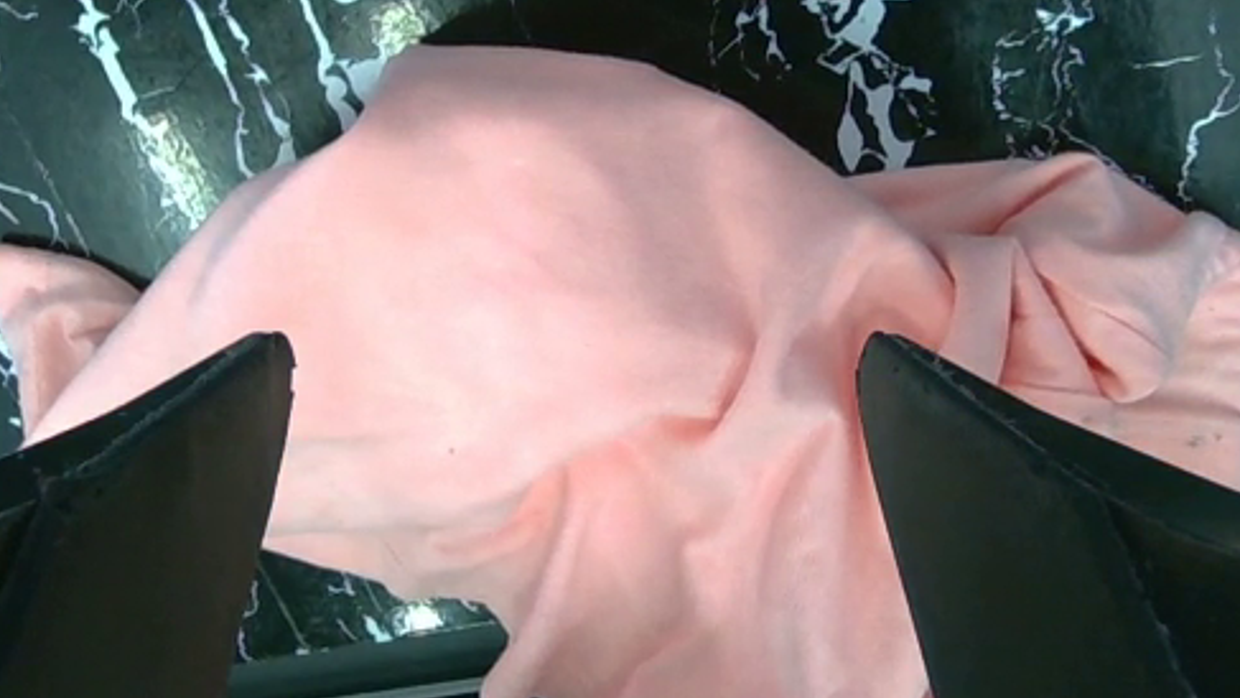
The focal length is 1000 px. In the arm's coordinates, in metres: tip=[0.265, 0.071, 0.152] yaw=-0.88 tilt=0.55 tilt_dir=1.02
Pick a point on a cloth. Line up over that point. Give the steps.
Cloth: pixel (576, 304)
Spot straight below the gripper: (649, 177)
Error right in the image ~ -0.017 m
Error up in the image ~ -0.031 m
Image right, in the arm's axes = (cos(yaw), sin(yaw)) = (cos(-0.88), sin(-0.88)) = (0.637, -0.771)
Image up, in the arm's axes = (-sin(yaw), cos(yaw)) = (0.771, 0.637)
Move = error right * image right + error up * image up = -0.017 * (0.637, -0.771) + (-0.031) * (0.771, 0.637) = (-0.035, -0.007) m
Goal = tip + move = (0.265, 0.071) + (-0.035, -0.007) = (0.230, 0.064) m
Length of the move = sqrt((-0.035)**2 + (-0.007)**2) = 0.036 m
Lined up already (within 0.02 m)? 0.036 >= 0.02, so no
